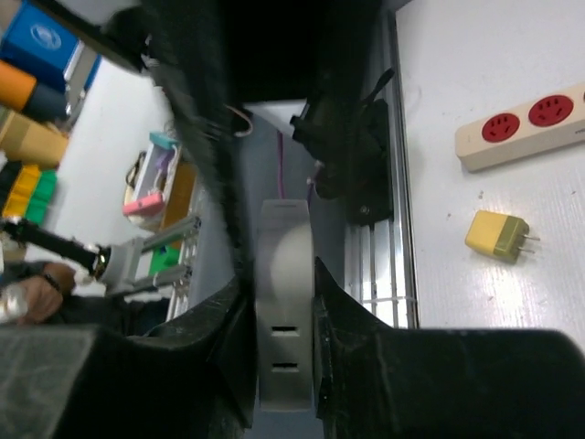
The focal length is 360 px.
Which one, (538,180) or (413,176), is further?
(413,176)

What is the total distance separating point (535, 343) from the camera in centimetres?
3.3

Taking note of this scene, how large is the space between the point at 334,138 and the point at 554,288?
0.274 m

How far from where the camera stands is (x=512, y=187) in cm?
37.5

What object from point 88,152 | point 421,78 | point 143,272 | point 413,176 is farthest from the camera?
point 88,152

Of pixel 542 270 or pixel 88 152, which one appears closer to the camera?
pixel 542 270

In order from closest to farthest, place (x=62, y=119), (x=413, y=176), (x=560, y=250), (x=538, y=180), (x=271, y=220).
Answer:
(x=271, y=220) < (x=560, y=250) < (x=538, y=180) < (x=413, y=176) < (x=62, y=119)

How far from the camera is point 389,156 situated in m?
0.501

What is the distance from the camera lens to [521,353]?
0.105 feet

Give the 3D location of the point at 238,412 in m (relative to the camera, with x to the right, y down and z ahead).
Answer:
(-0.017, 0.052, 0.095)

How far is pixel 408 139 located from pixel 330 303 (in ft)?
1.475

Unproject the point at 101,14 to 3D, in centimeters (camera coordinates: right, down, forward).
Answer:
(-19.9, -20.4, 35.5)

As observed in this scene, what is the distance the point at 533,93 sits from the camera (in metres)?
0.395

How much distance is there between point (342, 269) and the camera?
0.500 meters

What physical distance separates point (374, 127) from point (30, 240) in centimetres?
88.7

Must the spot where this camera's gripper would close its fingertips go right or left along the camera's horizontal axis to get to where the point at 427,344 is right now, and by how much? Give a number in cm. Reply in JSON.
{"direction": "right", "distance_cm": 1.7}

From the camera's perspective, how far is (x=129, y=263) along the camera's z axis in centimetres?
96.6

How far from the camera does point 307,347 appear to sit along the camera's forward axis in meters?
0.111

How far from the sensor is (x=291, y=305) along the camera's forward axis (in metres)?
0.109

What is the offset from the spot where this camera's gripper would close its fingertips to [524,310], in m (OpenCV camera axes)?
(0.214, 0.068, 0.181)

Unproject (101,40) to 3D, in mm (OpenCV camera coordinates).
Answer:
(-211, -187, 376)

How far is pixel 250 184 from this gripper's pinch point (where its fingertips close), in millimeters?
616

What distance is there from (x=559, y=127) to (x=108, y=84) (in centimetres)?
253.6

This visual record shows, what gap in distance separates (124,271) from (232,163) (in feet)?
3.268

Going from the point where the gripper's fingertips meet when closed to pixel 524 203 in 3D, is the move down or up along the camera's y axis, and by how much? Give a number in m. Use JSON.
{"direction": "up", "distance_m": 0.033}

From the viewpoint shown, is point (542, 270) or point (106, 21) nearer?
point (542, 270)

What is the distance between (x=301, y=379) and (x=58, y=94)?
276.9cm
